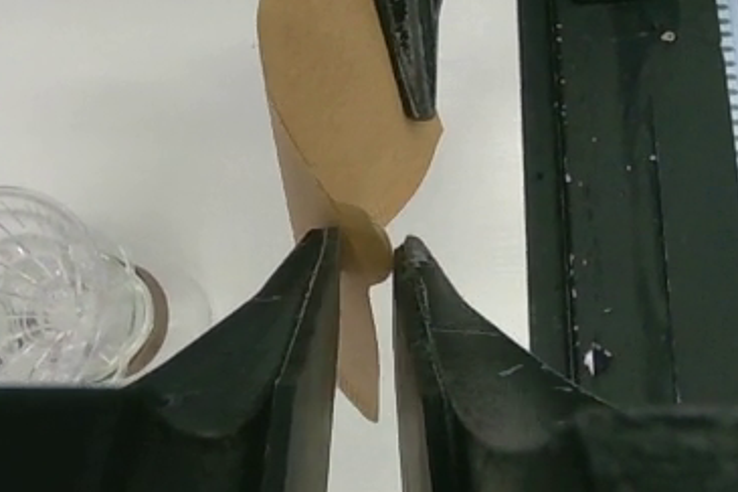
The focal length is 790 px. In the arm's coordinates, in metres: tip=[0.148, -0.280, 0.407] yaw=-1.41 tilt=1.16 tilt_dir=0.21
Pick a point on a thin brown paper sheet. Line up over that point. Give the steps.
Thin brown paper sheet: pixel (352, 154)
Going straight down, the gripper lands at: (365, 262)
Error right in the picture ≈ -0.004 m
Error up in the picture ≈ 0.025 m
Picture right, in the arm's axes = (cos(yaw), sin(yaw)) = (cos(-1.41), sin(-1.41)) = (0.160, -0.987)
Picture up, in the arm's axes = (-sin(yaw), cos(yaw)) = (0.987, 0.160)
Move = error right × picture right + error up × picture up = -0.004 × (0.160, -0.987) + 0.025 × (0.987, 0.160) = (0.024, 0.008) m
Goal = tip + move = (0.148, -0.280) + (0.024, 0.008) = (0.172, -0.272) m
Length of the move = √(0.024² + 0.008²) = 0.025 m
Lined up to begin with (within 0.02 m)? 0.025 ≥ 0.02, so no
